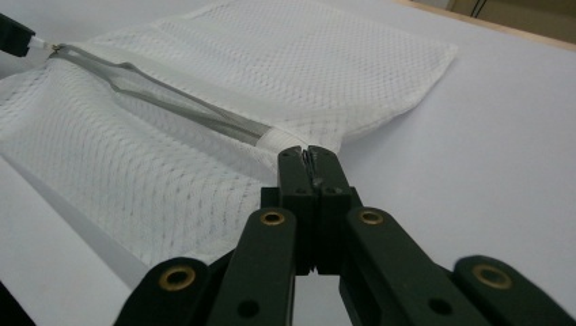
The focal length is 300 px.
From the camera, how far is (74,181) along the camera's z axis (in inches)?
7.08

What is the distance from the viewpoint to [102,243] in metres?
0.163

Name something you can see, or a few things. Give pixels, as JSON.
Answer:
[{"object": "mesh bag", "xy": [285, 61]}]

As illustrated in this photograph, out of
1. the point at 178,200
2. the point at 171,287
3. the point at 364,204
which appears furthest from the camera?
the point at 364,204

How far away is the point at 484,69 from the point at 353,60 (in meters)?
0.136

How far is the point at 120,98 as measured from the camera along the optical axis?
0.230m

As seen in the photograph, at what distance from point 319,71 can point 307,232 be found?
9.28 inches

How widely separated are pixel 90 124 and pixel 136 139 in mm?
40

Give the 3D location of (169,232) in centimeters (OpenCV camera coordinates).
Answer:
(-6.2, 3.6, 15.4)

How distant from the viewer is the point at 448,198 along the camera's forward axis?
191 mm

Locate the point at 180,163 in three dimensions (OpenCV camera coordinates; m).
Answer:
(-0.063, 0.000, 0.174)

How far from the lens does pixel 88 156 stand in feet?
0.605

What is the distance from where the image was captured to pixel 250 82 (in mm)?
270

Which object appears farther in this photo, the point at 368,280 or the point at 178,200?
the point at 178,200

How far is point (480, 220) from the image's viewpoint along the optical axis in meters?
0.181

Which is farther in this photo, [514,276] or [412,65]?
[412,65]

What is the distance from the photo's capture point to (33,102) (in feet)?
0.747

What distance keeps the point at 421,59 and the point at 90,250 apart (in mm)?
334
